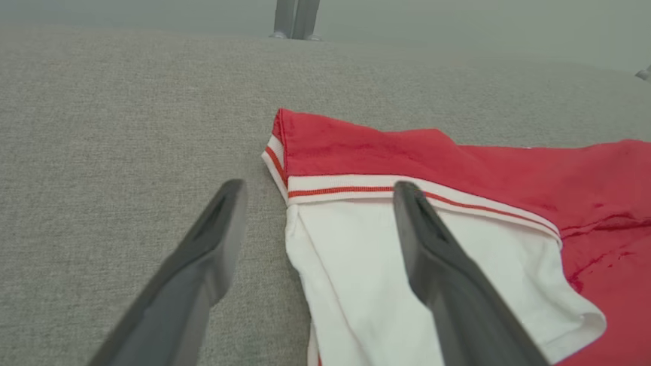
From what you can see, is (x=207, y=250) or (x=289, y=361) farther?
(x=289, y=361)

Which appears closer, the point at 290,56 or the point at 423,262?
the point at 423,262

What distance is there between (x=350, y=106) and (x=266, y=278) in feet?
0.555

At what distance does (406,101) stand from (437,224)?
25.9 centimetres

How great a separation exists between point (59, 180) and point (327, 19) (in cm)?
59.3

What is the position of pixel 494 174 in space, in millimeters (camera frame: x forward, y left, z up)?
(248, -111, 6)

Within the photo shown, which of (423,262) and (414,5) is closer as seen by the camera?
(423,262)

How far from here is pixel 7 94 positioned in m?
0.234

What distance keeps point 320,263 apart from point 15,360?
13.4cm

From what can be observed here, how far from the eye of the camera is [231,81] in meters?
0.295

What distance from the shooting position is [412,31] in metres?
0.742

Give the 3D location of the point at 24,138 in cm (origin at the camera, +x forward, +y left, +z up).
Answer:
(21.1, 18.5, 2.8)

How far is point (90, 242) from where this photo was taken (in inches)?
6.98

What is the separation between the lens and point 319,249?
0.186 meters

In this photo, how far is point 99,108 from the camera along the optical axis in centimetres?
24.1

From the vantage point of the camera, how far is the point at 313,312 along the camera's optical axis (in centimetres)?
15.8

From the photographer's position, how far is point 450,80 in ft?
1.260

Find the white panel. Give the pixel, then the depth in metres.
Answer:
(366,290), 0.172 metres
